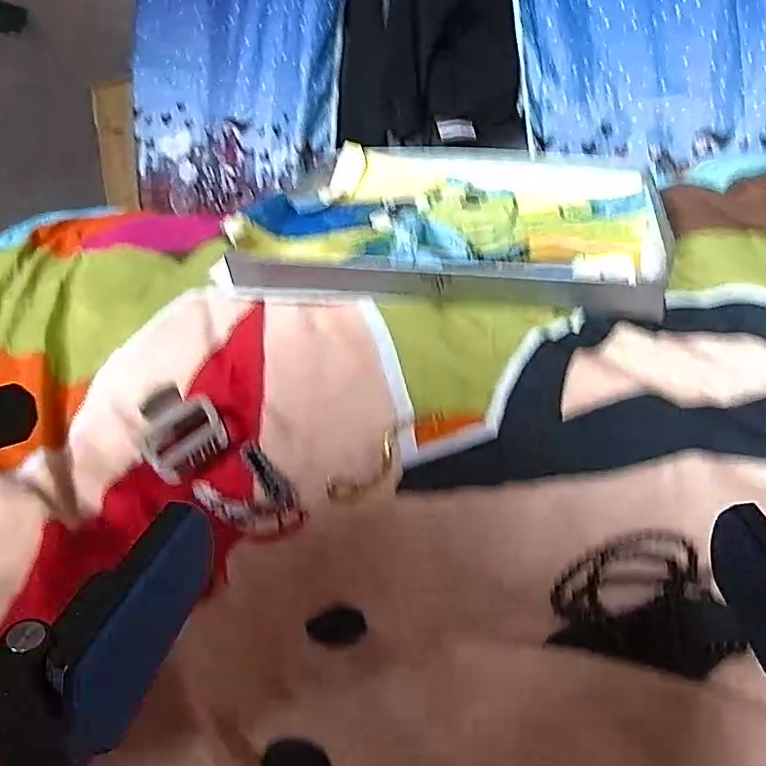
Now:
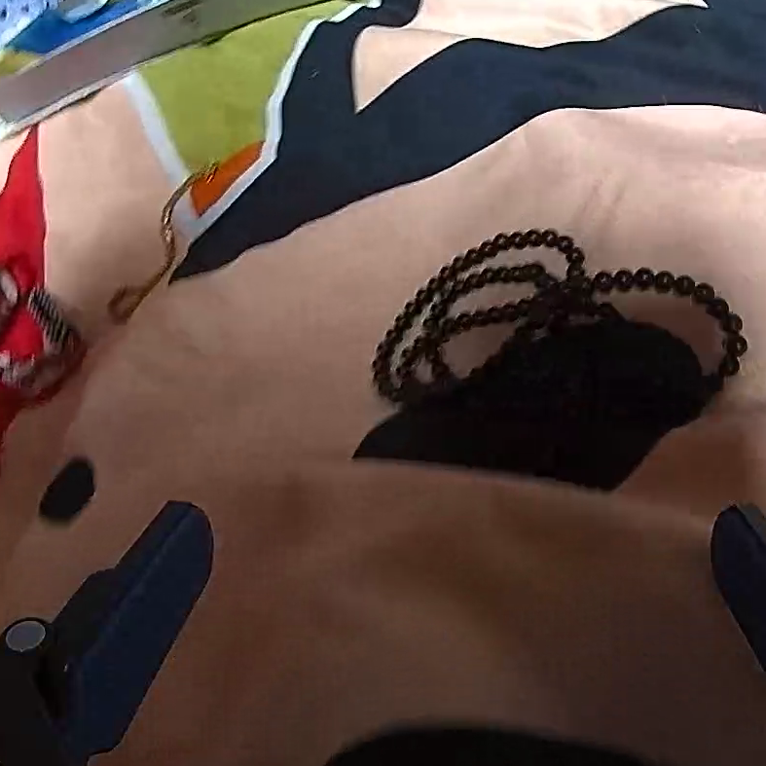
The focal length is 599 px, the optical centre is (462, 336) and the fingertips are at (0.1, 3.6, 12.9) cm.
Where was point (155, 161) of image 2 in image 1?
[382, 385]
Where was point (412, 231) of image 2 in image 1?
[587, 509]
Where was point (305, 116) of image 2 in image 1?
[523, 409]
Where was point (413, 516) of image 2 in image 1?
[575, 680]
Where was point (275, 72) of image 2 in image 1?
[502, 363]
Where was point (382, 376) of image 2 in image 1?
[556, 600]
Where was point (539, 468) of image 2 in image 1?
[660, 666]
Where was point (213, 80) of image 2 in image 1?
[443, 341]
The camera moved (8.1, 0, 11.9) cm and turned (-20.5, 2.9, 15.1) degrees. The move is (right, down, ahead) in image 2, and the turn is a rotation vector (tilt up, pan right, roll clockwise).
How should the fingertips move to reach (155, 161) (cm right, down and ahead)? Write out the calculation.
Match in image 1: (382, 385)
Lens distortion: too large to triangulate
Depth by eye ≈ 28.1 cm
Right of the camera ≈ -16.5 cm
Down from the camera ≈ -9.4 cm
Offset = (right, down, depth) - fingertips = (-16.5, -9.4, 28.1) - (0.1, 3.6, 12.9) = (-16.6, -13.0, 15.2) cm
Between the fingers? no
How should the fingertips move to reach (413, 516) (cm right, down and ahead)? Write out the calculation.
Match in image 1: (575, 680)
Lens distortion: too large to triangulate
Depth by eye ≈ 13.9 cm
Right of the camera = (x - centre x) × depth / focal length = (413 - 462) × 13.9 / 599 = -1.1 cm
Down from the camera = (y - centre y) × depth / focal length = (516 - 336) × 13.9 / 599 = 4.2 cm
Offset = (right, down, depth) - fingertips = (-1.1, 4.2, 13.9) - (0.1, 3.6, 12.9) = (-1.2, 0.6, 1.0) cm
Between the fingers? maybe
